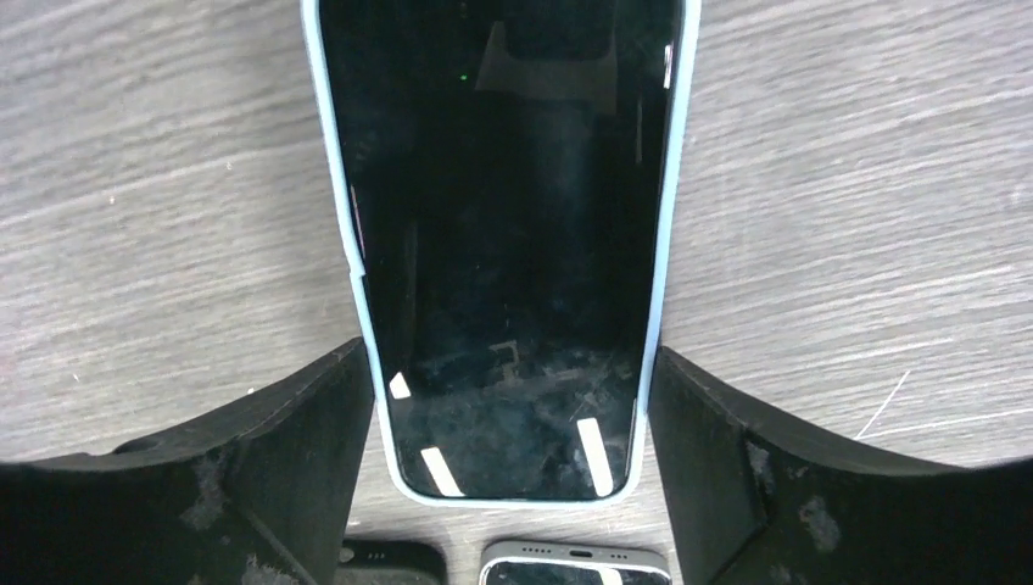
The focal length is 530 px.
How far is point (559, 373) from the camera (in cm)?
13.3
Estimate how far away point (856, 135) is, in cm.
12.2
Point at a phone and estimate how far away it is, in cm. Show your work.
Position in the image: (518, 563)
Edges: (483, 563), (665, 563)
Apparent span = 665 - 483 = 182 px
True span ≈ 6.7 cm
Distance = focal length × true span / apparent span = 530 × 6.7 / 182 = 19.5 cm
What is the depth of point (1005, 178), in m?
0.127
